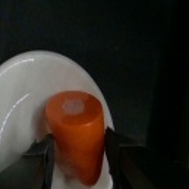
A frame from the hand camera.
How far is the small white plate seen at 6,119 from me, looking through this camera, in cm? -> 13.7cm
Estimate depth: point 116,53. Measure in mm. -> 176mm
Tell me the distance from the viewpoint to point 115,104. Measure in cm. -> 17.0cm
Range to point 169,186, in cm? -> 8.2cm
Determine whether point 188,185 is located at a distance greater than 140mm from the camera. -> no
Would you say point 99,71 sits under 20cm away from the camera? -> yes
